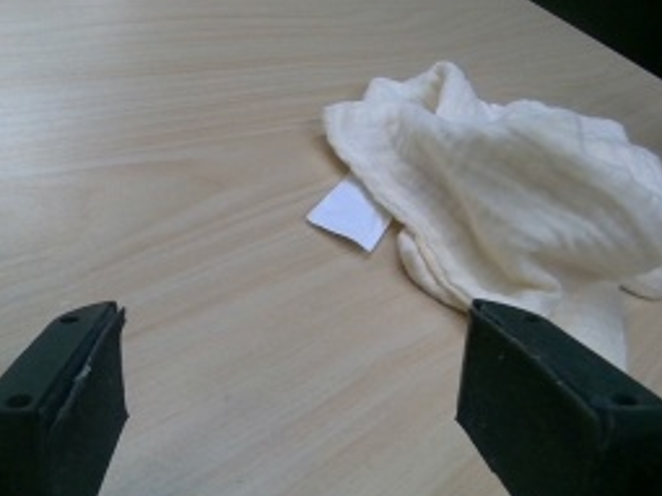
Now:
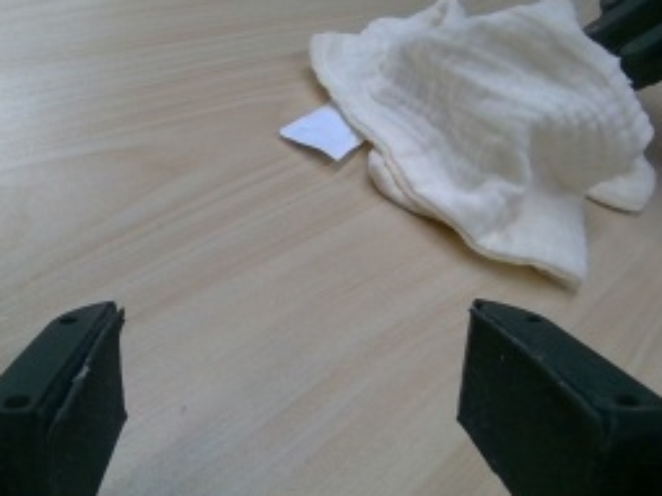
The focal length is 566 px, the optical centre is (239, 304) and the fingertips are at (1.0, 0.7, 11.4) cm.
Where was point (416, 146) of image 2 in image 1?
[445, 237]
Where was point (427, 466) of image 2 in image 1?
[434, 479]
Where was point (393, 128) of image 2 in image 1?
[420, 213]
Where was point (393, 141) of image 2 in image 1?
[423, 226]
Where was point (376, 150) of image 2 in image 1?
[408, 232]
